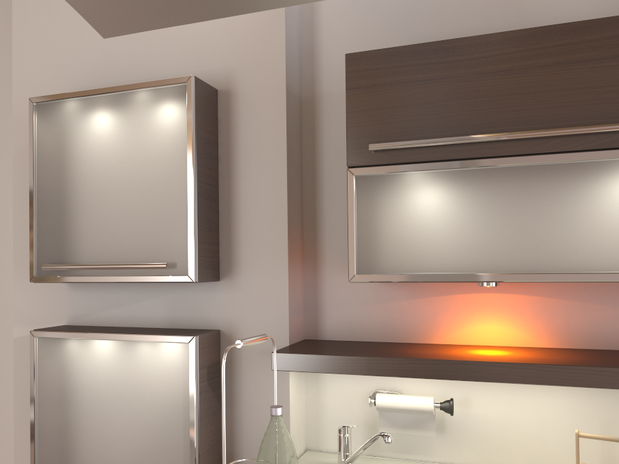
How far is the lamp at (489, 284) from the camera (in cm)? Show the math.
Edge pixels: (477, 284), (498, 284)
Physical span ≈ 5.6 cm
Span in pixels = 498 − 477 = 21 px
Focal length ≈ 600 px
Distance from the camera = focal length × physical span / span in pixels = 600 × 5.6 / 21 = 160.0 cm
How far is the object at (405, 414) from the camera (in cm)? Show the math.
Edge pixels: (375, 407), (434, 411)
Physical span ≈ 17.2 cm
Span in pixels = √((434 − 375)² + (411 − 407)²) = 59 px
Distance from the camera = focal length × physical span / span in pixels = 600 × 17.2 / 59 = 174.9 cm
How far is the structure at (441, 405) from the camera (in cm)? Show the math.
Edge pixels: (369, 396), (454, 407)
Physical span ≈ 24.9 cm
Span in pixels = √((454 − 369)² + (407 − 396)²) = 86 px
Distance from the camera = focal length × physical span / span in pixels = 600 × 24.9 / 86 = 173.7 cm
